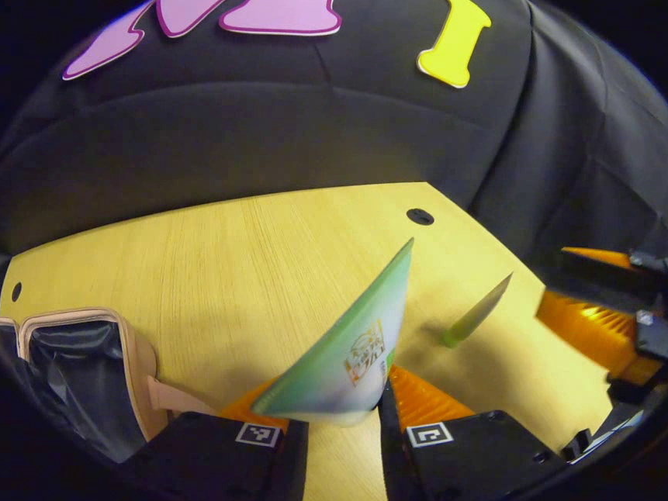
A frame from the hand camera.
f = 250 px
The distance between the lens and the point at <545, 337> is 31.0 cm.
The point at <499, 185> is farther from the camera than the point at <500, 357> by 33.7 cm.
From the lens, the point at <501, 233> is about 66.9 cm away.
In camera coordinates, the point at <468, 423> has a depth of 5.8 cm.
